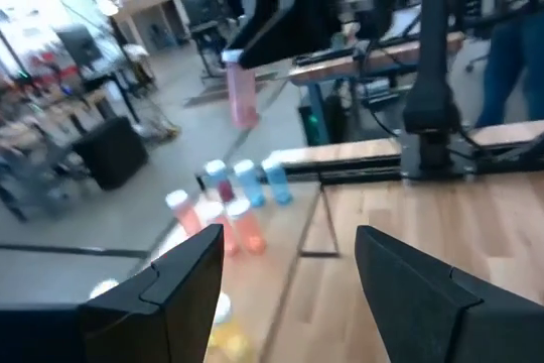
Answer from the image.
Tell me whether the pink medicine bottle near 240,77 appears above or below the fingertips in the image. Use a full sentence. The pink medicine bottle near 240,77 appears above the fingertips in the image.
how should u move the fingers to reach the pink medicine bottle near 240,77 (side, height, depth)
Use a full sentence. To land the fingertips on the pink medicine bottle near 240,77, translate the gripper 3.3 cm left, 4.6 cm up and 19.2 cm forward.
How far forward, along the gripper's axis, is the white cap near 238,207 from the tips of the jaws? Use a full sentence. Depth-wise, along the approach, the white cap near 238,207 lies in front of the fingers by 22.9 cm.
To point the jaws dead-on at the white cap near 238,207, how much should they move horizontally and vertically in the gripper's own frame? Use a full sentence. To center the white cap near 238,207 on the tool axis, the gripper moves 4.1 cm left and 9.0 cm down.
